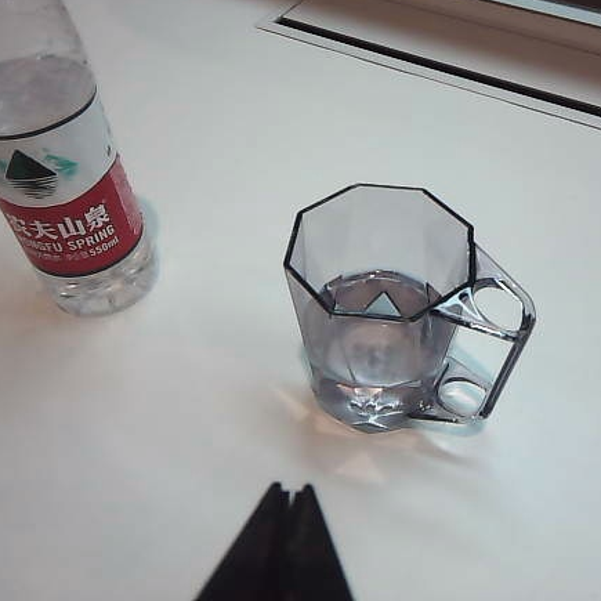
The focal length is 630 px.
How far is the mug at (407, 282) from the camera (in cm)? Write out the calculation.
True span ≈ 11.9 cm
Edge pixels: (385, 186), (439, 420)
Span in pixels = √((439 − 385)² + (420 − 186)²) = 240 px
Distance = focal length × true span / span in pixels = 630 × 11.9 / 240 = 31.2 cm
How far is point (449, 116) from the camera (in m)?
0.495
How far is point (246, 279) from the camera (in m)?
0.380
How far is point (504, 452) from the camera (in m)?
0.305
